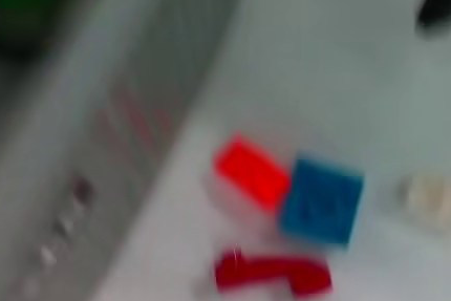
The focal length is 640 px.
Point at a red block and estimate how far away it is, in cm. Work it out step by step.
Position in the image: (251, 171)
Endpoints: (221, 148), (284, 195)
Size in pixels = √((284 - 221)² + (195 - 148)²) = 79 px
Actual size ≈ 3.4 cm
Depth = focal length × actual size / size in pixels = 640 × 3.4 / 79 = 27.5 cm
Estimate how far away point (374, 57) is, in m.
0.300
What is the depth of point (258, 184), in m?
0.265
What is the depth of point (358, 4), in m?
0.306
